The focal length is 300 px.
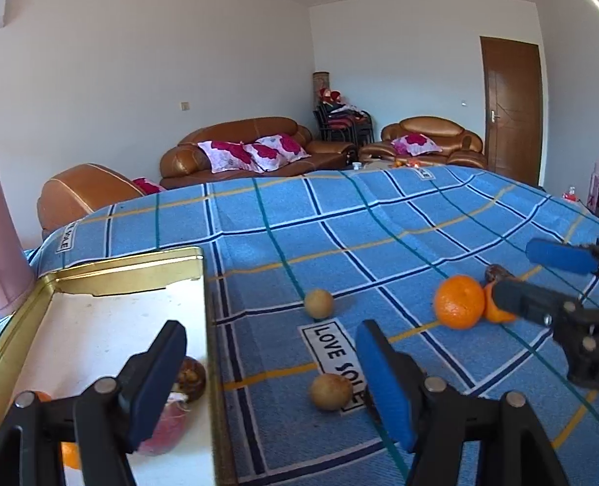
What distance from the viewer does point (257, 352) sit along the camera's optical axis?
0.736ft

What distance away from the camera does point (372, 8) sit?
3.317 m

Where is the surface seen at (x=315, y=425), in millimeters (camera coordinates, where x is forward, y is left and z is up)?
(162, -12, -114)

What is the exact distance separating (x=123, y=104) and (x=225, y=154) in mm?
1045

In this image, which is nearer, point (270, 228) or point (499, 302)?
point (499, 302)

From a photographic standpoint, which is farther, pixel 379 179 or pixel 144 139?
pixel 144 139

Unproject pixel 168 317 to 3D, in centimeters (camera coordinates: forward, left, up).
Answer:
(25.6, 12.3, -7.1)

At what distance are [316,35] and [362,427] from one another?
5095mm

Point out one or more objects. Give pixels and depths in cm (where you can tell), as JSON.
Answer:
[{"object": "gold tin tray", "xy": [122, 271], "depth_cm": 27.8}, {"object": "brown fruit", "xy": [190, 371], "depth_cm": 17.1}, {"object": "dark small fruit", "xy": [497, 273]}]

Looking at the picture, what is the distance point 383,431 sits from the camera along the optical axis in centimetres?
15.4

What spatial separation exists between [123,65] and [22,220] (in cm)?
155.4

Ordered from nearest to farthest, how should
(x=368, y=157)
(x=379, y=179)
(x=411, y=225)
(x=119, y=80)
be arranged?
(x=411, y=225) < (x=379, y=179) < (x=119, y=80) < (x=368, y=157)

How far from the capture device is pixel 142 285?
0.289 meters

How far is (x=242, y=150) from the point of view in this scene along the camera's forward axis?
99.21 inches

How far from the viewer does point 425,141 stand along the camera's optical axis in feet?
10.276

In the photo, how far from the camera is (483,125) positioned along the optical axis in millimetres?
3287

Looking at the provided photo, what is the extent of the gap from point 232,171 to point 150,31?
65.21 inches

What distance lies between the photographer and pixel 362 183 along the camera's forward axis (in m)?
0.475
